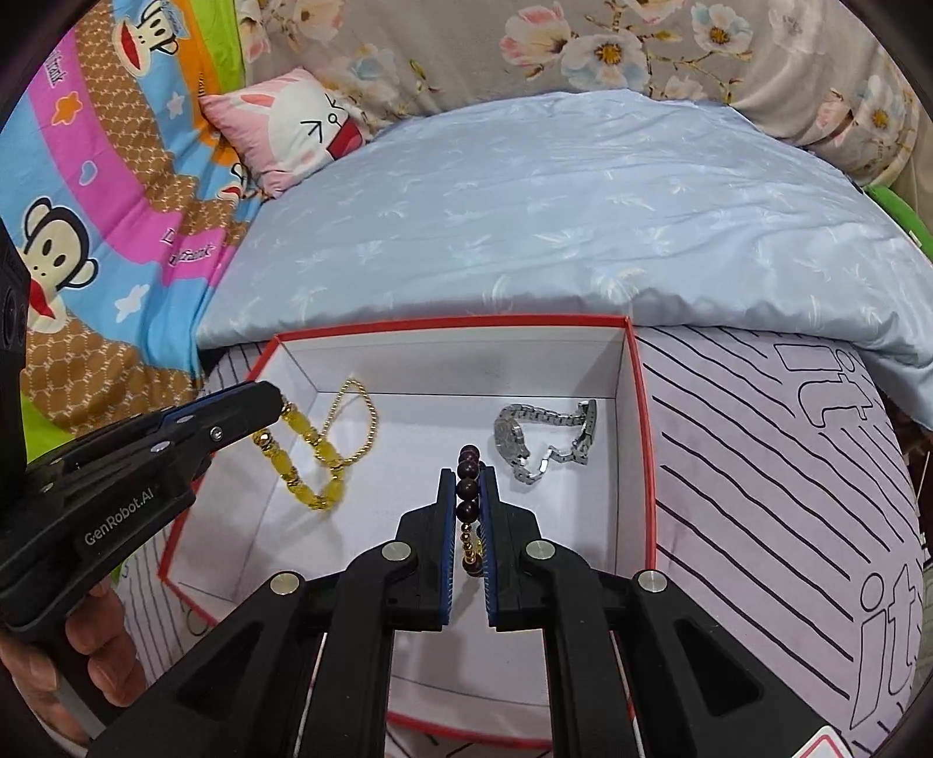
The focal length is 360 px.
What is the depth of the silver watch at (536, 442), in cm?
20.4
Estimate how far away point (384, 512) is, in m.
0.20
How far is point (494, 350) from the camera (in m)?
0.20
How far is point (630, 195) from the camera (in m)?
0.31
